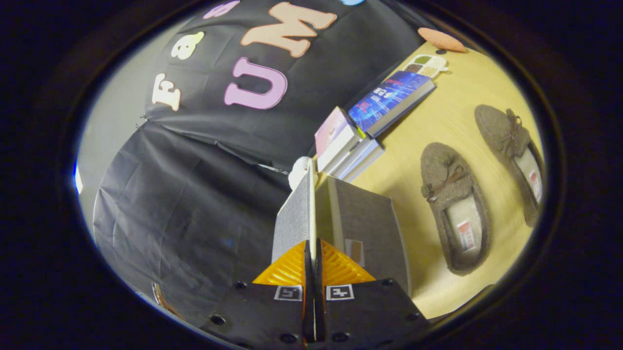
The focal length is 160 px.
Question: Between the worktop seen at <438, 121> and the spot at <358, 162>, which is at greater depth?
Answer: The spot at <358, 162>

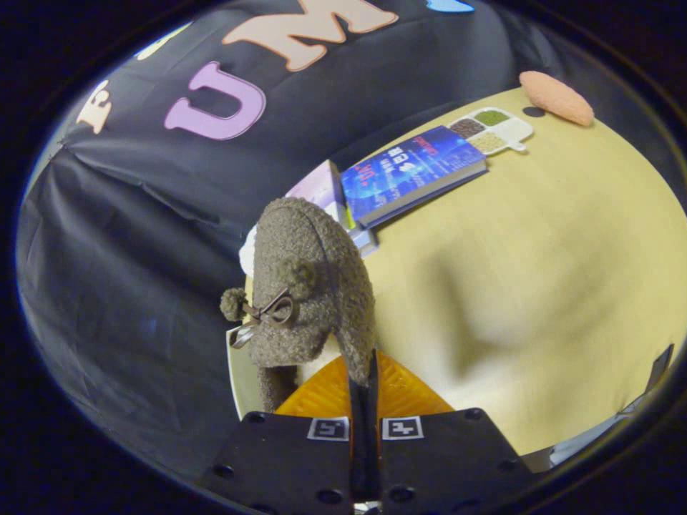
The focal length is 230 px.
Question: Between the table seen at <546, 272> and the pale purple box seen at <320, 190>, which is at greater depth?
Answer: The pale purple box

